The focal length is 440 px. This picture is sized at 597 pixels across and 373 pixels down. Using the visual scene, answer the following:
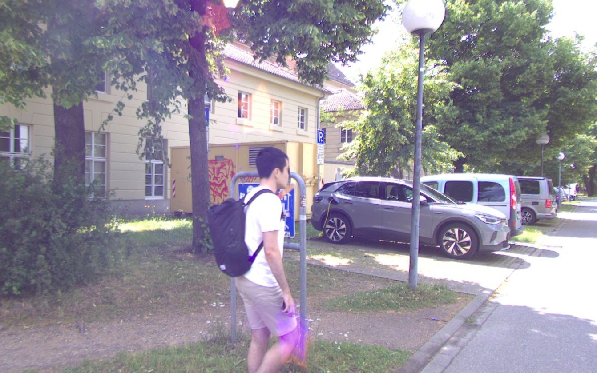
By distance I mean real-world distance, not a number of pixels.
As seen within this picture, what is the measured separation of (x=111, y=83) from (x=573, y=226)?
18557 millimetres

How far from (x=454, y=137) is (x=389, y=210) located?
11451mm

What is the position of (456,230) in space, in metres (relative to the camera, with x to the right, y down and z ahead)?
(3.24, 0.89, 9.73)

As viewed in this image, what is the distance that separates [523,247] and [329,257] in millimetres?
5800

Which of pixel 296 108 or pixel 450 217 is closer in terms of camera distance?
pixel 450 217

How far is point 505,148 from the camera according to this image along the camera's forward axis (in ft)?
78.3

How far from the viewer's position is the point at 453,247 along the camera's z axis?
969 centimetres

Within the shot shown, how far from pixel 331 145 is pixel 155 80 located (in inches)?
1451

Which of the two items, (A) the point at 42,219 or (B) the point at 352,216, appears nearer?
(A) the point at 42,219

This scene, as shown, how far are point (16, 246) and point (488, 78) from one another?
2034 cm

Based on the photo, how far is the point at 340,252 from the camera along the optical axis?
31.4ft

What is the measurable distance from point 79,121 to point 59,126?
3100 millimetres

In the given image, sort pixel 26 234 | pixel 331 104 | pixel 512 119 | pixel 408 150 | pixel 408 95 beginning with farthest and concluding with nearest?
pixel 331 104
pixel 512 119
pixel 408 95
pixel 408 150
pixel 26 234

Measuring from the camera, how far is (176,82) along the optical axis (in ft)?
18.4

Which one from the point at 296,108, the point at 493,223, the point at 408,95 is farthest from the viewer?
the point at 296,108

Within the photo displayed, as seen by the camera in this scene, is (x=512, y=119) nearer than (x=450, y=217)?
No

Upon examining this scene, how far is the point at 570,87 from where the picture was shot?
77.9 ft

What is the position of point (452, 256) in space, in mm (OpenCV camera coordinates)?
(3172, 1410, 9721)

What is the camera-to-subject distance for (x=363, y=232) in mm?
10706

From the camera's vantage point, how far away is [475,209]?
9610mm

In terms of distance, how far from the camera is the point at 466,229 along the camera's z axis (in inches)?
378

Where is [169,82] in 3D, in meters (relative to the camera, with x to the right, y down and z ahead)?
(-1.67, -1.29, 5.53)

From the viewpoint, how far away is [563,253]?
1121cm
